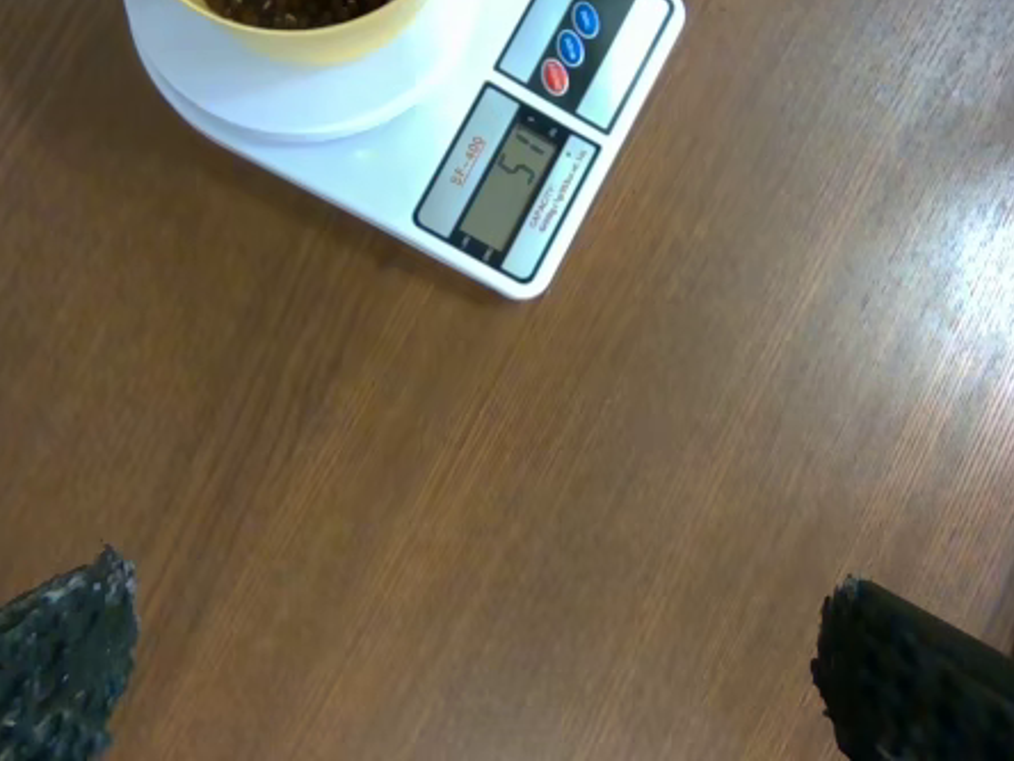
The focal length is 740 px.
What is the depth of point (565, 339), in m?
0.320
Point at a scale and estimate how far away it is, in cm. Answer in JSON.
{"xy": [455, 135], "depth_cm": 30.5}
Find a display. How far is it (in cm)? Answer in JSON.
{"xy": [526, 154], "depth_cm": 30.8}
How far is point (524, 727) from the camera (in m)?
0.303
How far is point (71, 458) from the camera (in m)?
0.310
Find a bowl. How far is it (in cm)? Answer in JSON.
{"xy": [323, 44], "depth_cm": 25.4}
